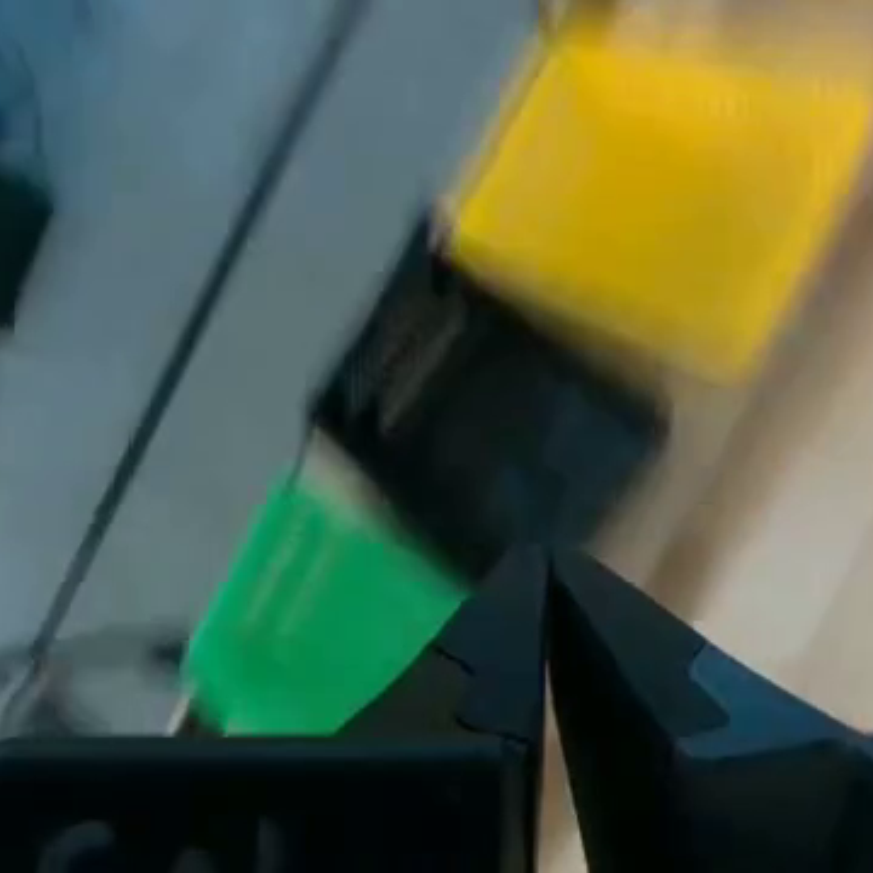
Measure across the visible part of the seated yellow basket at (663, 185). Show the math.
True span ≈ 15.4 cm
Opposite edges: (514, 100), (834, 232)
Span in the image = √((834 − 514)² + (232 − 100)²) = 346 px
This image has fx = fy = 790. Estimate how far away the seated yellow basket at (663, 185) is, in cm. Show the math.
Depth = focal length × true span / span in the image = 790 × 15.4 / 346 = 35.2 cm
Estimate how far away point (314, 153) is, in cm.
189.9
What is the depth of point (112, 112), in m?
2.47
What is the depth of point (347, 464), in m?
0.37
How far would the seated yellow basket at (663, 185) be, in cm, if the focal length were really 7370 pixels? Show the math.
Depth = focal length × true span / span in the image = 7370 × 15.4 / 346 = 328.0 cm
